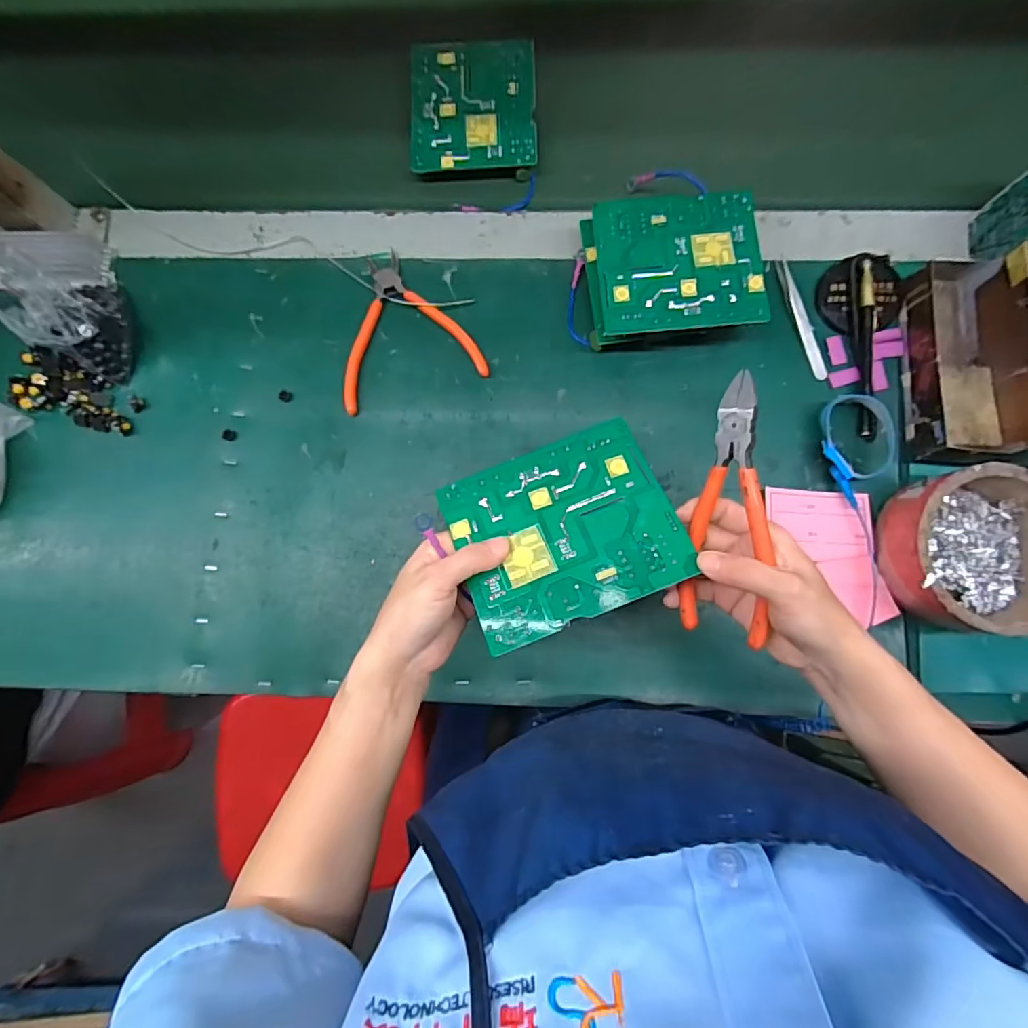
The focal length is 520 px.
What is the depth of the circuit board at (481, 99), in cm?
48.3
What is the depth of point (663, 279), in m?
0.418
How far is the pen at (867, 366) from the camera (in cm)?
43.9
